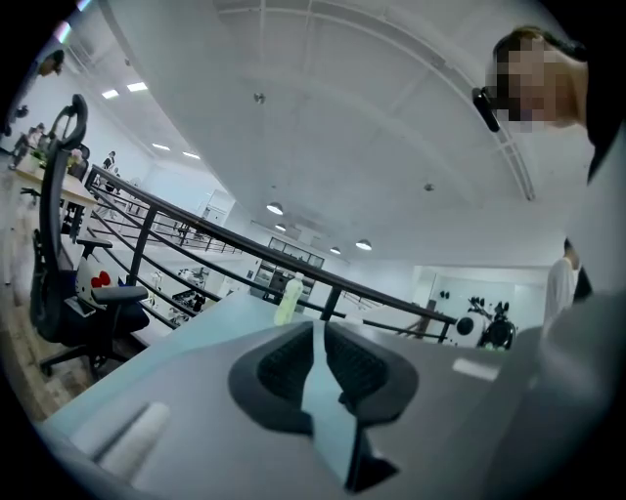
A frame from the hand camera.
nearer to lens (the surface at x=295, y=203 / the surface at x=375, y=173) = The surface at x=375, y=173
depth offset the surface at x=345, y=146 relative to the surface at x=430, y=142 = 0.96 metres
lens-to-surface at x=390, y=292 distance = 4.93 metres
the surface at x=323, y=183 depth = 4.32 metres
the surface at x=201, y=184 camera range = 4.79 metres
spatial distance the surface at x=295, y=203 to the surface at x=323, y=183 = 2.11 metres
